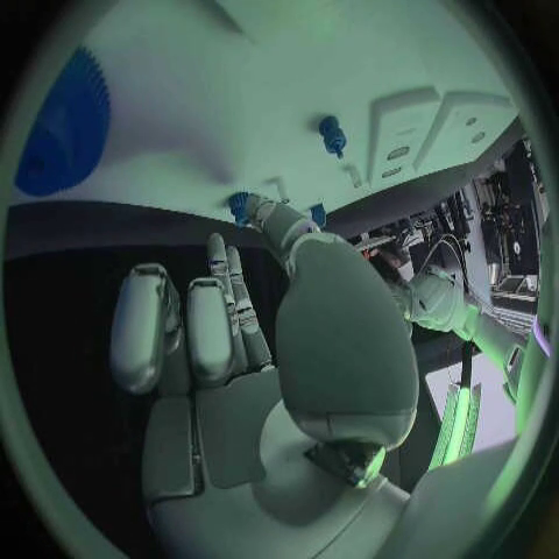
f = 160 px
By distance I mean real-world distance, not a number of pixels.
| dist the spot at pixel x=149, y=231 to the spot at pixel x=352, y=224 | 43 cm |
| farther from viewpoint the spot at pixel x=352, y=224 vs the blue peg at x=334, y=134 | The spot at pixel x=352, y=224 |
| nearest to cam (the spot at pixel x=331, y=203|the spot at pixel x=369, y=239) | The spot at pixel x=331, y=203 |
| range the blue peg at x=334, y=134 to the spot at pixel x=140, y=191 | 14 cm |
